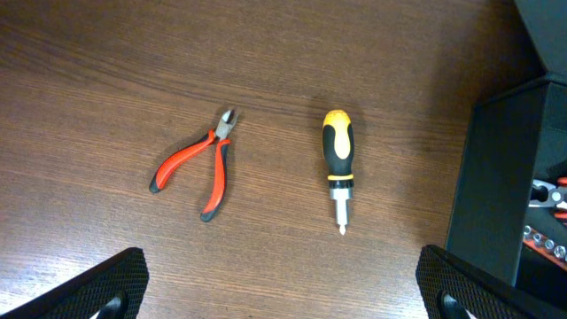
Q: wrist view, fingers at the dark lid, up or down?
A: Up
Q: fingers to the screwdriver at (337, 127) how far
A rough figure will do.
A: 19cm
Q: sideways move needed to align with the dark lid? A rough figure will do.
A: Right: 22cm
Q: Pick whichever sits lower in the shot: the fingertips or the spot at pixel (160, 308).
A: The spot at pixel (160, 308)
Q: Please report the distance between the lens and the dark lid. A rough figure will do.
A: 23cm
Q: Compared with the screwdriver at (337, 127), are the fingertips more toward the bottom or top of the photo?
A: Bottom
